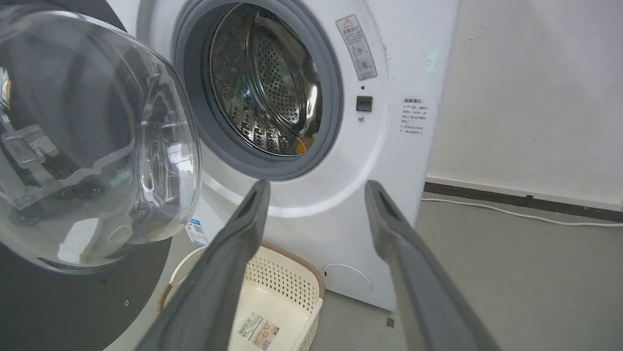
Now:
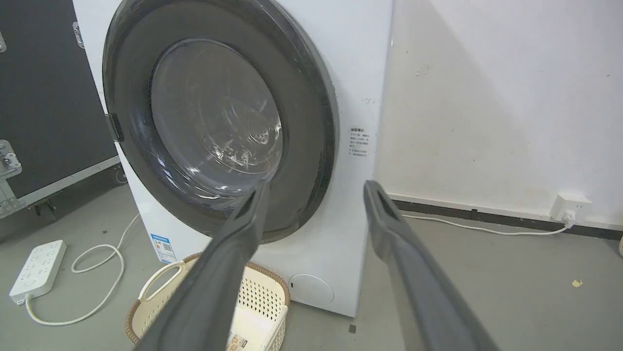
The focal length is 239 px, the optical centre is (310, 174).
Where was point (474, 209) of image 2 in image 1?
[529, 196]
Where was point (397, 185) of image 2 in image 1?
[445, 167]
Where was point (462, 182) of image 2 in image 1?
[518, 165]
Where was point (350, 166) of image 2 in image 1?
[399, 147]
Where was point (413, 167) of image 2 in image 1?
[460, 148]
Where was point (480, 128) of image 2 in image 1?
[545, 101]
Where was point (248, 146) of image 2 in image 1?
[277, 125]
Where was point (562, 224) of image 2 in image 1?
out of view
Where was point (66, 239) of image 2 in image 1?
[106, 219]
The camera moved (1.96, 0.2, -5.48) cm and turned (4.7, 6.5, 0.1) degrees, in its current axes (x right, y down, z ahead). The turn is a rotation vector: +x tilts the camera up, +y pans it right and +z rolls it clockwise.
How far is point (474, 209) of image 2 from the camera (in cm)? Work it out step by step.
Same point in image 1: (529, 196)
Lens distortion: too large to triangulate
Depth by eye ≈ 89.5 cm
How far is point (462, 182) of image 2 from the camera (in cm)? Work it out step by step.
Same point in image 1: (518, 165)
Lens distortion: too large to triangulate
Depth by eye ≈ 87.3 cm
